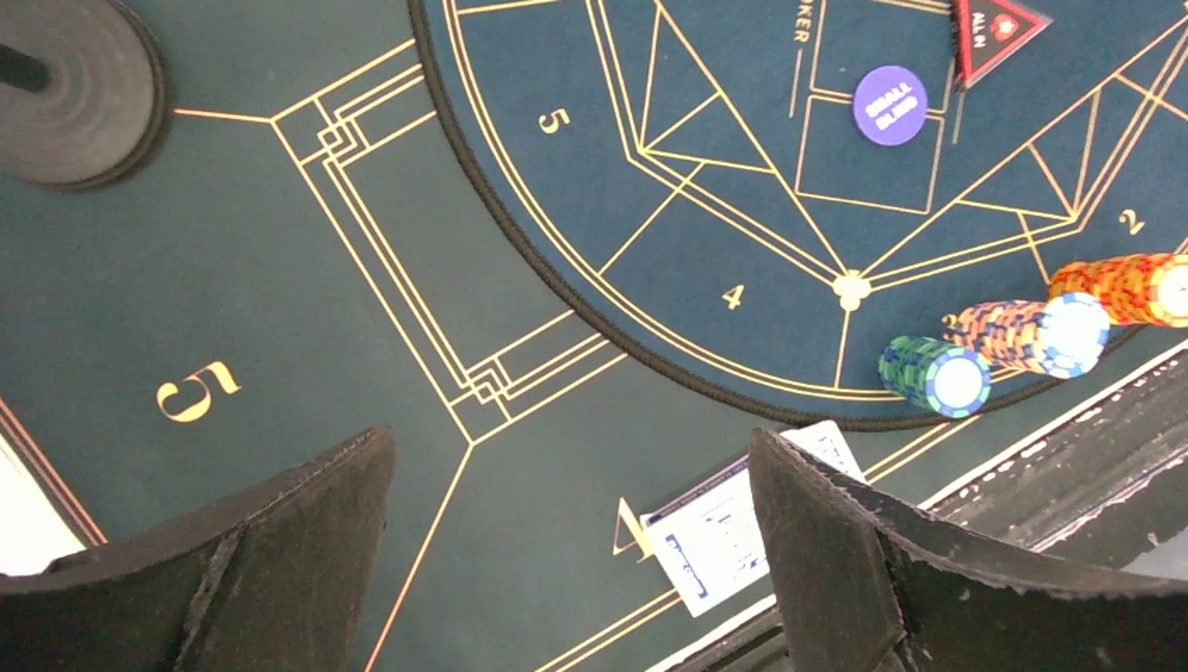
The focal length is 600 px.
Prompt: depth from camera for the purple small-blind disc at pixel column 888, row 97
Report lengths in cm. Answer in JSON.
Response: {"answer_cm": 36}

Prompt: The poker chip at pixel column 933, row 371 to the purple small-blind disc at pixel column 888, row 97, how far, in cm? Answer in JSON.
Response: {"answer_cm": 17}

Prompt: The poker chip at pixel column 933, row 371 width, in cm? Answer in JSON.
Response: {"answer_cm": 4}

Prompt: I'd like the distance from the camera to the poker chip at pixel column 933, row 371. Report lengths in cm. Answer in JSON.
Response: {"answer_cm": 34}

